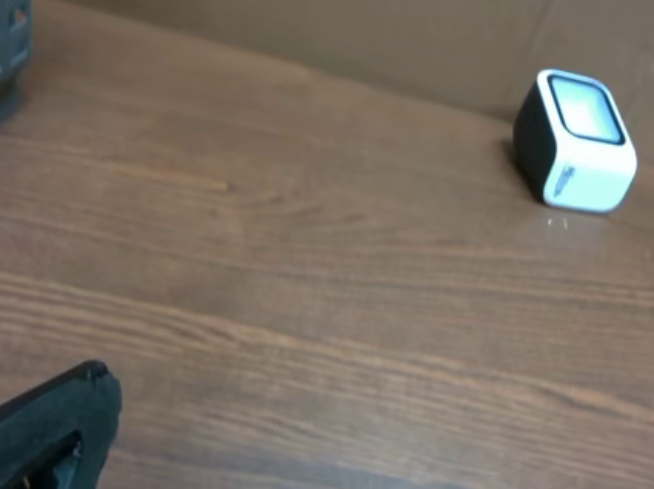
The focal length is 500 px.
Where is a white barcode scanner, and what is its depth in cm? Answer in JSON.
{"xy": [573, 148], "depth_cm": 44.7}
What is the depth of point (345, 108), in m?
0.52
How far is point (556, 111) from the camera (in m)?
0.47
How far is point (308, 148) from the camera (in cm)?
43.9
